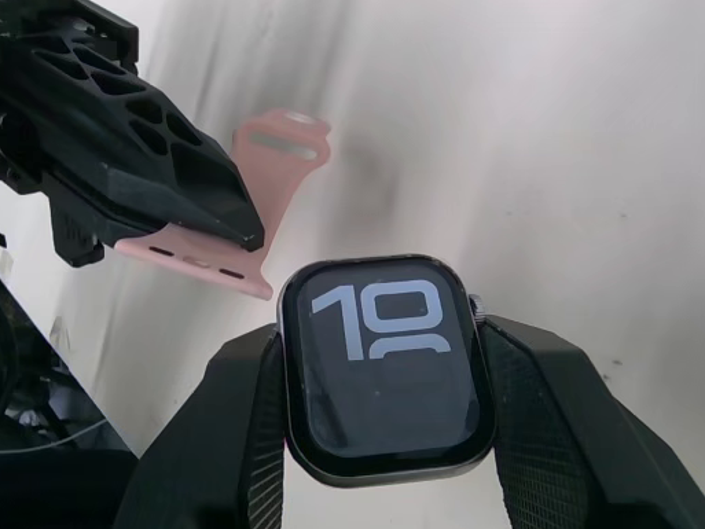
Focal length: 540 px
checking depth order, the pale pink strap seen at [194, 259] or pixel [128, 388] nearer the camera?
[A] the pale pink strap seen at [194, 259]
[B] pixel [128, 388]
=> [A]
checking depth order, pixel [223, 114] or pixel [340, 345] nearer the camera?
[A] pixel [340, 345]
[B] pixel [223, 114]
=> [A]
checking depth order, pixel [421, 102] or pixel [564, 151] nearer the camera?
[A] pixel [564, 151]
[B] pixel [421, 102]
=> [A]
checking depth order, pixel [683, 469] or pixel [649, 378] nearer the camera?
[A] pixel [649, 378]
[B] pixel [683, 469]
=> [B]
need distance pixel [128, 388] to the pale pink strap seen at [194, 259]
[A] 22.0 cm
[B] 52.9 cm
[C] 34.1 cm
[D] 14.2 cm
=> [A]
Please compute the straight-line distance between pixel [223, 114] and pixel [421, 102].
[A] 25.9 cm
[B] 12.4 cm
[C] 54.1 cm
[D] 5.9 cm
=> [B]
